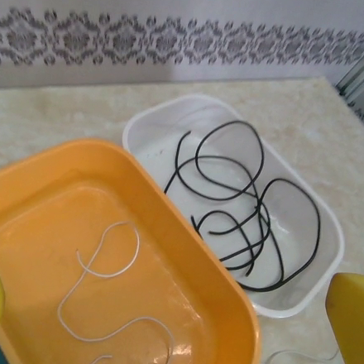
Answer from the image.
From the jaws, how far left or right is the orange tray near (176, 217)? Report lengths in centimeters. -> Right 1.0 cm.
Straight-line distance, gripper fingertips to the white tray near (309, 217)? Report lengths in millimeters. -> 321 mm.
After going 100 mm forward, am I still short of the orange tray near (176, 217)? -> Yes.
